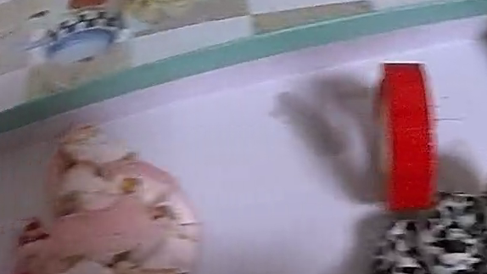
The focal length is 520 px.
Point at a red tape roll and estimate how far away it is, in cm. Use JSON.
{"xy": [407, 119], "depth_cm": 17.4}
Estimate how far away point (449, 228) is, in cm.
18.3
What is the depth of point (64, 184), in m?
0.20
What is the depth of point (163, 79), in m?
0.23
